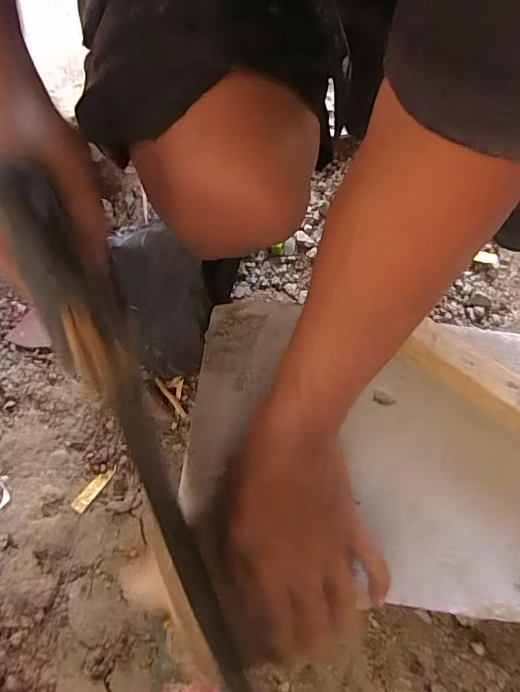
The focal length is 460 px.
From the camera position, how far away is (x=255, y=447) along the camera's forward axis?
0.282 meters

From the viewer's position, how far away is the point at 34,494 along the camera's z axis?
51.3 cm

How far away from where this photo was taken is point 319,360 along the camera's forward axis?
24.9 centimetres

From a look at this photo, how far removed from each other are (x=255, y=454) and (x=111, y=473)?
31.7cm

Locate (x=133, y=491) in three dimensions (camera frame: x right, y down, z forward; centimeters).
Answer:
(-14.3, 16.4, 52.9)

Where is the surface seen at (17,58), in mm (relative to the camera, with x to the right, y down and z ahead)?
(-143, -170, 265)

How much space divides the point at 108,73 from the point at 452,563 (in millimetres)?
400

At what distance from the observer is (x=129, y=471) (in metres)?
0.539

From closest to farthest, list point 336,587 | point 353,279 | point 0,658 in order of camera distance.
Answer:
point 353,279
point 336,587
point 0,658

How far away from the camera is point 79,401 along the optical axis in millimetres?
554

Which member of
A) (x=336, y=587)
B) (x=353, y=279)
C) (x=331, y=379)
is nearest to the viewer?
(x=353, y=279)

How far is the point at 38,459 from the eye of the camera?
0.529m

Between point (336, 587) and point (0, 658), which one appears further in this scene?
point (0, 658)

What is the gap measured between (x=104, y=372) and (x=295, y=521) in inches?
5.73

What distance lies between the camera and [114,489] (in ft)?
1.743

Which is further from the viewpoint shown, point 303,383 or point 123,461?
point 123,461

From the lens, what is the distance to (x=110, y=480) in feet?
1.755

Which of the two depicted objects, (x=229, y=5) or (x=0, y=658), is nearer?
(x=229, y=5)

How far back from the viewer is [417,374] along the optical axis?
325 millimetres

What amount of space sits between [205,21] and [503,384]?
0.302m

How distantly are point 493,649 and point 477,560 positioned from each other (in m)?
0.280

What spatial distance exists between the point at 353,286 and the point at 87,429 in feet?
1.425

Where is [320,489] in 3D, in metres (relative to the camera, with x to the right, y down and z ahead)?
(0.038, 0.090, 0.290)
